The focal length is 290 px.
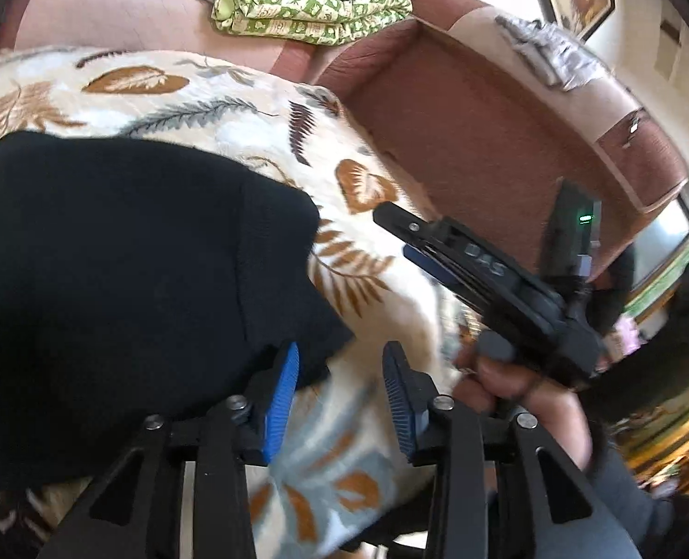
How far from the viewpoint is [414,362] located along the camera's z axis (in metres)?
0.235

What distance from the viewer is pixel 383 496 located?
15.1 cm

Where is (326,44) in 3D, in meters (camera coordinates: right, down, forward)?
(-0.039, -0.552, 0.505)

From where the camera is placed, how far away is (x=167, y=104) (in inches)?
9.44

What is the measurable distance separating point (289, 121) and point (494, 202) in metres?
0.393

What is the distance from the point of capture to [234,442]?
61mm

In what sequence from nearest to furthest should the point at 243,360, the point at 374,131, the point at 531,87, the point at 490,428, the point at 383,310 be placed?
the point at 490,428, the point at 243,360, the point at 383,310, the point at 531,87, the point at 374,131

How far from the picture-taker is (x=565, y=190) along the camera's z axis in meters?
0.132

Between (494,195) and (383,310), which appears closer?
(383,310)

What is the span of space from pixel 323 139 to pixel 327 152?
0.046 metres

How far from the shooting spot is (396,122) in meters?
0.604

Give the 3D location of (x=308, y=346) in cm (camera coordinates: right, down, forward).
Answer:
(-2.0, 3.7, 15.5)

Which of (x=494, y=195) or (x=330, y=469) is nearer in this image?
(x=330, y=469)

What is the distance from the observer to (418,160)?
57.3 cm

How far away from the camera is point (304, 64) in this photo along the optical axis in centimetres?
54.9

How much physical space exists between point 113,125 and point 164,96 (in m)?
0.106

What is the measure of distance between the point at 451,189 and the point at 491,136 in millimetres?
147

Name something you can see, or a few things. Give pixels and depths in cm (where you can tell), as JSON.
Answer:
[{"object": "leaf-print blanket", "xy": [243, 110], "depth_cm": 29.6}, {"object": "black pants", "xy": [137, 277]}]
